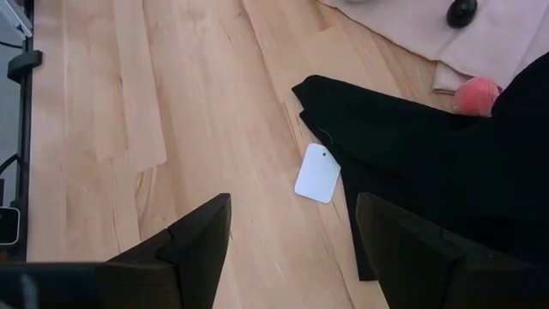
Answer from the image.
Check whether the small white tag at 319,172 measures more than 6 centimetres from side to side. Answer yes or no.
no
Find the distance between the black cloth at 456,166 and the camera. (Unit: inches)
about 9 inches
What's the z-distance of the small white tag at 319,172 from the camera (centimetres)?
about 26 centimetres
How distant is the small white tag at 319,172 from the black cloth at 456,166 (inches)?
about 4 inches
